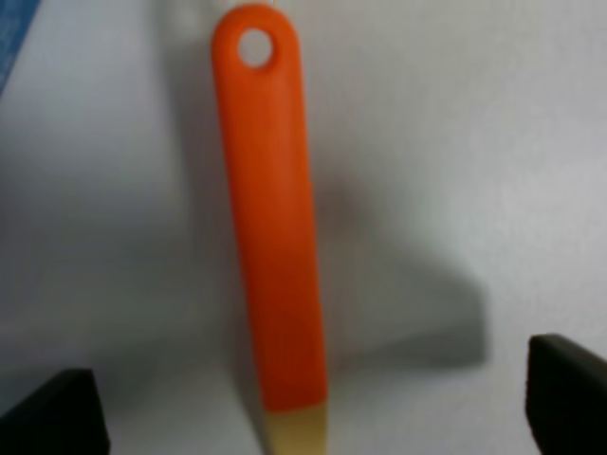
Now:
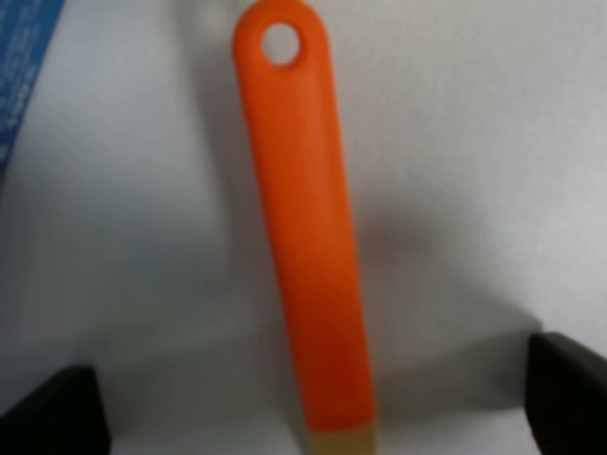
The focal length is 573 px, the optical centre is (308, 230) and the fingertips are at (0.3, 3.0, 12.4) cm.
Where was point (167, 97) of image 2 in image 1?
[140, 88]
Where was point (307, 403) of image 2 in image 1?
[267, 385]
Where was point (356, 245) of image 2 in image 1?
[318, 234]
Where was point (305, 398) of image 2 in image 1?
[266, 380]
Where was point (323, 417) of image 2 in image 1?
[283, 398]
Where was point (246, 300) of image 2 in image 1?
[208, 289]
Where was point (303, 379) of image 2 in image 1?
[265, 362]
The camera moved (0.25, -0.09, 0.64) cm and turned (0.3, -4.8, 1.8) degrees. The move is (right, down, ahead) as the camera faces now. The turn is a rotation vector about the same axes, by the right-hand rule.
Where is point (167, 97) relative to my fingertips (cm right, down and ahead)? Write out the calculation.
In image 1: (140, 88)
Lens distortion: small
Corrected for the turn = (140, 88) rotated by (-0.3, 4.8, -1.8) degrees = (187, 99)
Disparity in x = 187 - 167 = 20 px
Pixels from centre = 187 - 308 = -121 px
Depth = (focal length × move right - pixels from centre × move ahead) / disparity = (573 × 0.25 - (-121) × 0.64) / 20 = (143.25 - (-77.44)) / 20 = 220.69 / 20 = 11.0 cm
Right of the camera = (x - centre x) × depth / focal length = (167 - 308) × 11.0 / 573 = -2.7 cm
Down from the camera = (y - centre y) × depth / focal length = (97 - 230) × 11.0 / 573 = -2.6 cm
Offset = (right, down, depth) - fingertips = (-2.7, -2.6, 11.0) - (0.3, 3.0, 12.4) = (-3.0, -5.6, -1.4) cm
Between the fingers? no
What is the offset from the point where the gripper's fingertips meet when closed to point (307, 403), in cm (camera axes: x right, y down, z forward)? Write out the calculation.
In image 1: (267, 385)
Lens distortion: small
Corrected for the turn = (267, 385) rotated by (-0.3, 4.8, -1.8) degrees = (320, 388)
Disparity in y = 388 - 403 = -15 px
Pixels from centre = 388 - 230 = 158 px
Depth = (focal length × move down - pixels from centre × move ahead) / disparity = (573 × (-0.09) - 158 × 0.64) / (-15) = (-51.57 - 101.12) / (-15) = -152.69 / (-15) = 10.2 cm
Right of the camera = (x - centre x) × depth / focal length = (307 - 308) × 10.2 / 573 = 0.0 cm
Down from the camera = (y - centre y) × depth / focal length = (403 - 230) × 10.2 / 573 = 3.1 cm
Offset = (right, down, depth) - fingertips = (0.0, 3.1, 10.2) - (0.3, 3.0, 12.4) = (-0.3, 0.1, -2.2) cm
Between the fingers? yes
